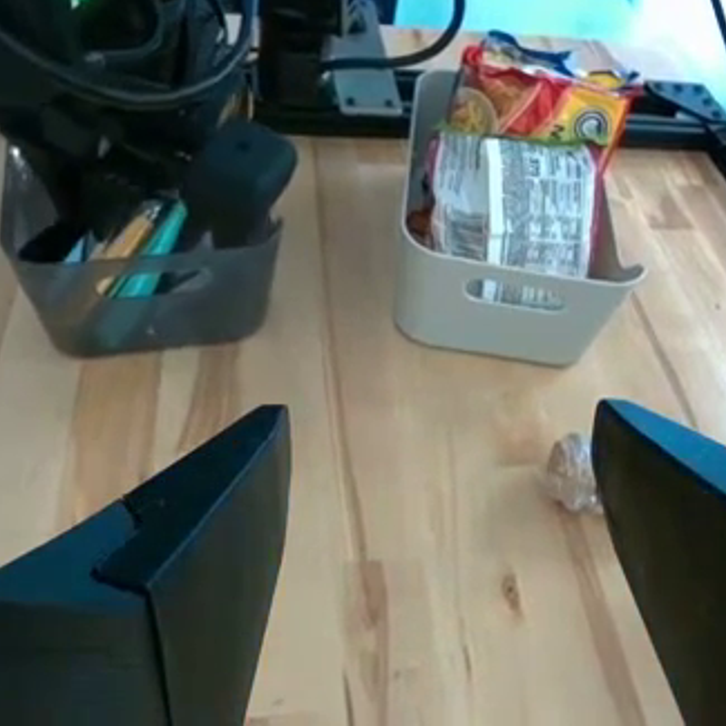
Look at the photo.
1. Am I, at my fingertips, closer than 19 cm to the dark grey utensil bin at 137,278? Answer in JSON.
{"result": false}
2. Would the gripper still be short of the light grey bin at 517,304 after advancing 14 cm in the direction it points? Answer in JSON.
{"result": true}
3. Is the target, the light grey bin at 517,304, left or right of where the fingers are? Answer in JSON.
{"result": "right"}
